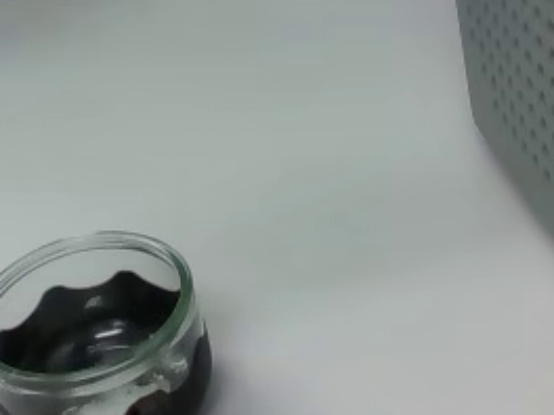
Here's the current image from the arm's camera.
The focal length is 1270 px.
In this image, the depth of the surface at (242, 334) is roughly 46.1 centimeters.
The range from the camera to the surface at (513, 296) is 45.3 centimeters.
The surface at (292, 269) appears at a camera distance of 48.6 centimeters.
Comparing how far the surface at (78, 392) and the surface at (26, 72) are from the camera, the farther is the surface at (26, 72).
Measured from the camera, the surface at (61, 120) is 61.3 centimeters away.
